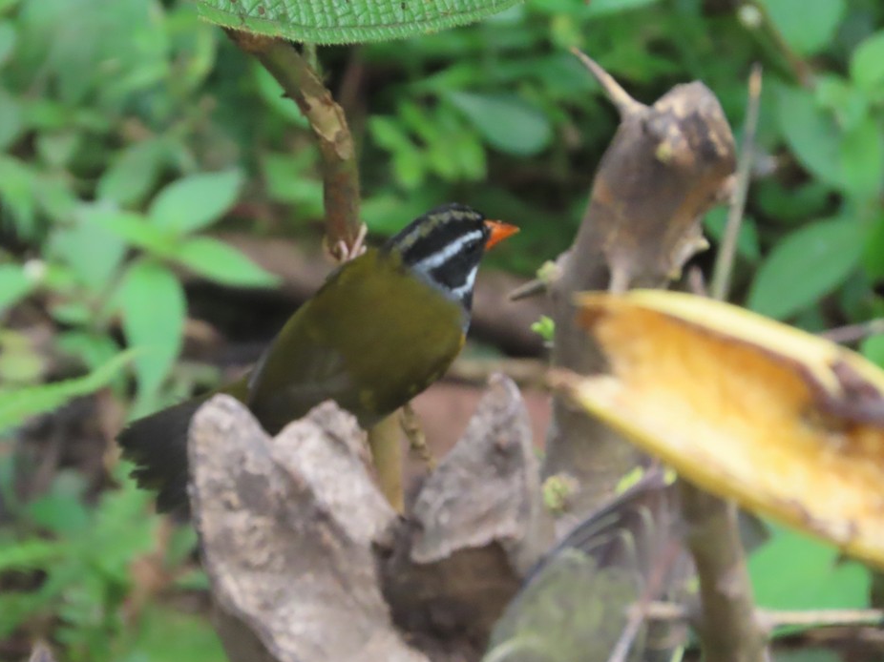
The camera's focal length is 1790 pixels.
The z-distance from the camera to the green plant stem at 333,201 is 630 mm.
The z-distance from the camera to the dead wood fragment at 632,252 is 571 mm.
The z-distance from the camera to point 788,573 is 701 mm.
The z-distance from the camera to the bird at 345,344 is 703 mm.
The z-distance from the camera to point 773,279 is 946 mm.
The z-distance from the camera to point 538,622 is 475 mm.
